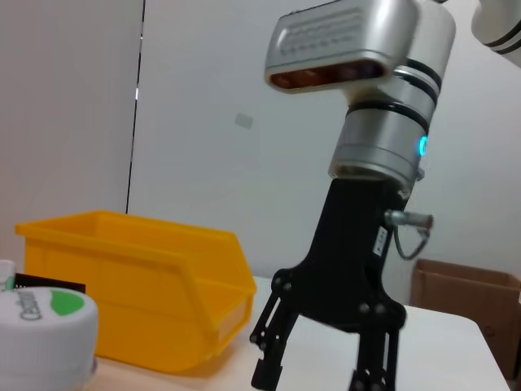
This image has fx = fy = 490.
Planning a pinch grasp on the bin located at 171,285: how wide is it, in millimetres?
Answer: about 234 mm
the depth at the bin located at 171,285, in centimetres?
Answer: about 45.4 cm
